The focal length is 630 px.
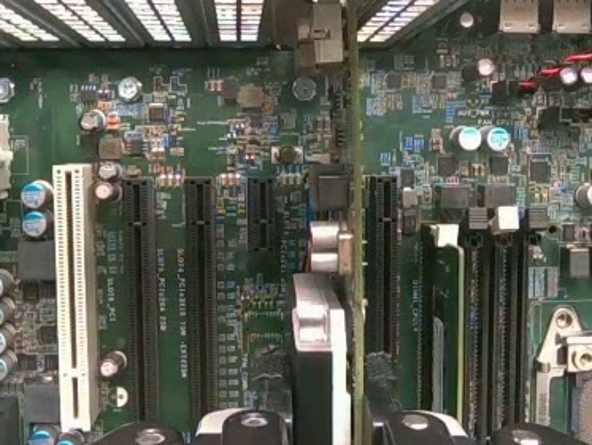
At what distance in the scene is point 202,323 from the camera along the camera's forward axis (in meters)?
0.216

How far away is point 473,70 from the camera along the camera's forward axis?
0.695 ft

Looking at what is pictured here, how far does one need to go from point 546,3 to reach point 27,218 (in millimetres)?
183

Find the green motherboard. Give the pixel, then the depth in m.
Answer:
(178, 131), 0.209 m

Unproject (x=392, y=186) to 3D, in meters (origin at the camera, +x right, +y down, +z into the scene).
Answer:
(0.032, -0.012, 0.211)

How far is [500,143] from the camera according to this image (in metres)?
0.212

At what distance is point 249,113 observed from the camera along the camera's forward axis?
0.210 m

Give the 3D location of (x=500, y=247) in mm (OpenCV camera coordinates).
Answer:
(70, 8, 217)

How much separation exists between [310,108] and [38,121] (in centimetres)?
9.1

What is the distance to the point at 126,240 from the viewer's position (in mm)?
209

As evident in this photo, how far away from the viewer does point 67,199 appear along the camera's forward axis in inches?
7.76

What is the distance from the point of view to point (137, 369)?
0.215 metres

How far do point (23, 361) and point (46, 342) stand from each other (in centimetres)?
1.0

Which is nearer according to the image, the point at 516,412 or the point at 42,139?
the point at 42,139

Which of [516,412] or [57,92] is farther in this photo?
[516,412]

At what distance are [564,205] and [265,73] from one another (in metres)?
0.115

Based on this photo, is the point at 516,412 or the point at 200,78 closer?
the point at 200,78

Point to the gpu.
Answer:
(322, 353)

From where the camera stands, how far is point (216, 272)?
0.705 ft
